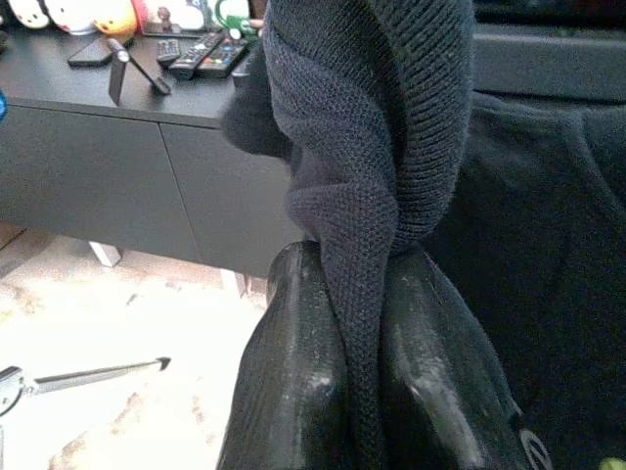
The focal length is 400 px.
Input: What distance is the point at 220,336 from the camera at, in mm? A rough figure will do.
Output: 961 mm
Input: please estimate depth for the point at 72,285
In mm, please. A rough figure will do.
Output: 1081 mm
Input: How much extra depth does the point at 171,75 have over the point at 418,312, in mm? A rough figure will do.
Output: 613 mm
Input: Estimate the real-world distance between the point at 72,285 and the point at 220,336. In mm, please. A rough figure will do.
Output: 461 mm
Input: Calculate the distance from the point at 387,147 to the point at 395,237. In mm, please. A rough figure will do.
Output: 16 mm
